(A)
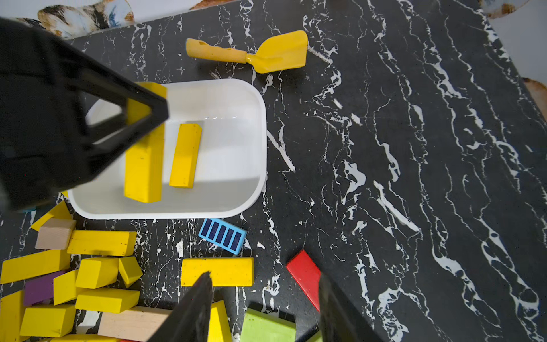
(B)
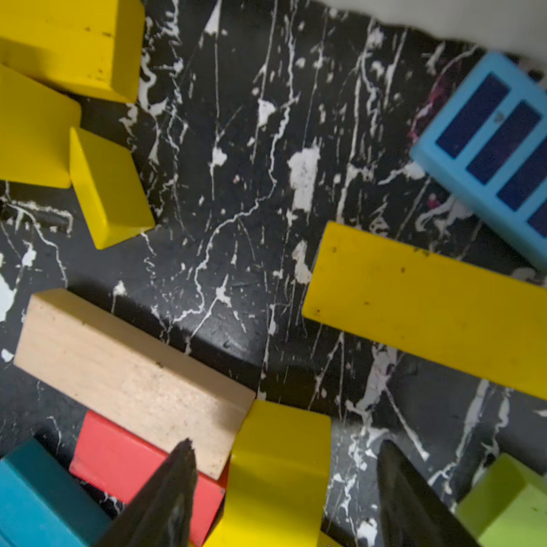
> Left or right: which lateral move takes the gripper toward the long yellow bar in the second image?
Right
